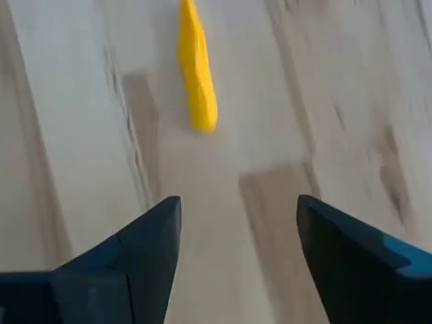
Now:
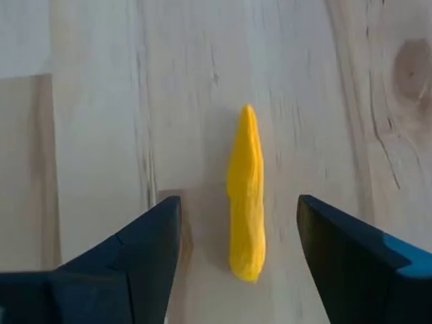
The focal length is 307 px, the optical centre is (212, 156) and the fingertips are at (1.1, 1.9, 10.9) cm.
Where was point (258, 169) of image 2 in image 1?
[201, 40]
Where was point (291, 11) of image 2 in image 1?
out of view
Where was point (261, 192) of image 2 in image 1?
[206, 59]
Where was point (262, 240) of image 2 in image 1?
[213, 96]
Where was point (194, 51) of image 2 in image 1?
out of view
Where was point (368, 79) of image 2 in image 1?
out of view
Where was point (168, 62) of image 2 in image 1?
out of view
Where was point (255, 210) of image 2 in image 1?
[203, 73]
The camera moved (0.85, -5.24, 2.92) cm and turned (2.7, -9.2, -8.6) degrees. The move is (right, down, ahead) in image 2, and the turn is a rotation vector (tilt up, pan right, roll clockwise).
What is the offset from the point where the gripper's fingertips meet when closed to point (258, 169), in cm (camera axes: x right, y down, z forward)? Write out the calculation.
Same point in image 1: (201, 40)
Lens distortion: small
Without the rotation = (201, 40) rotated by (-2.7, 9.2, 8.6) degrees = (266, 58)
Parallax in y = 58 - 169 = -111 px
Pixels from centre = 58 - 156 = -98 px
Depth = (focal length · move down - pixels from centre · move ahead) / parallax = (307 · (-5.24) - (-98) · 2.92) / (-111) = (-1608.68 - (-286.16)) / (-111) = -1322.52 / (-111) = 11.9 cm
Right of the camera = (x - centre x) · depth / focal length = (258 - 212) · 11.9 / 307 = 1.8 cm
Down from the camera = (y - centre y) · depth / focal length = (169 - 156) · 11.9 / 307 = 0.5 cm
Offset = (right, down, depth) - fingertips = (1.8, 0.5, 11.9) - (1.1, 1.9, 10.9) = (0.7, -1.4, 1.0) cm
Between the fingers? maybe
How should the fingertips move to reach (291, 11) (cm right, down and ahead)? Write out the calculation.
Same point in image 1: out of view, so can't triangulate
Depth ≈ 12.8 cm
Right of the camera = (x - centre x) · depth / focal length = (291 - 212) · 12.8 / 307 = 3.3 cm
Down from the camera = (y - centre y) · depth / focal length = (11 - 156) · 12.8 / 307 = -6.0 cm
Offset = (right, down, depth) - fingertips = (3.3, -6.0, 12.8) - (1.1, 1.9, 10.9) = (2.2, -7.9, 1.9) cm
Between the fingers? no
